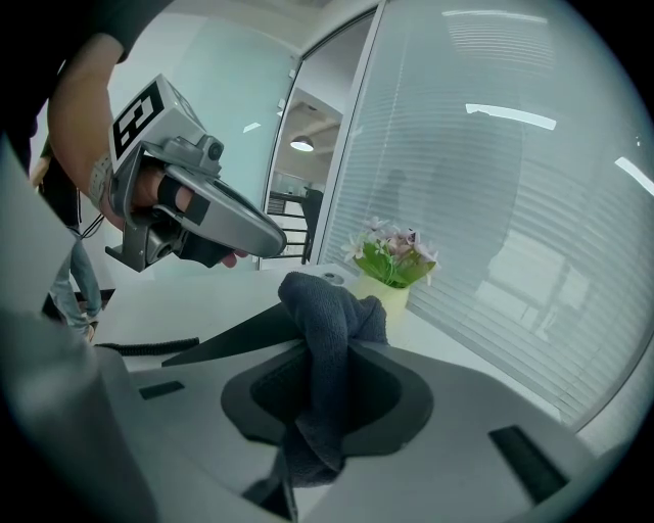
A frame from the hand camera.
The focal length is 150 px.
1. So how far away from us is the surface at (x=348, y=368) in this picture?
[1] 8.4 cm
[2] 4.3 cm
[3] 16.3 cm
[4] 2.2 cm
1
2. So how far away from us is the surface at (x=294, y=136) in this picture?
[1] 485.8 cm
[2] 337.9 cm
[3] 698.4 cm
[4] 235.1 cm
4
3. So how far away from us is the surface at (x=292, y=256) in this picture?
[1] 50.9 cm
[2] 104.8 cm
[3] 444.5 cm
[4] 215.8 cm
4
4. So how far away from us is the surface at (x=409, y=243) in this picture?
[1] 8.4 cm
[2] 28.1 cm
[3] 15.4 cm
2
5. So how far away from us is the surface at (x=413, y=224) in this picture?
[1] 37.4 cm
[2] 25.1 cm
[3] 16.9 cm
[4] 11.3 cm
1
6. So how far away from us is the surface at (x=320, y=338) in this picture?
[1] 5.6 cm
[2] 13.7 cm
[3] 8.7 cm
3
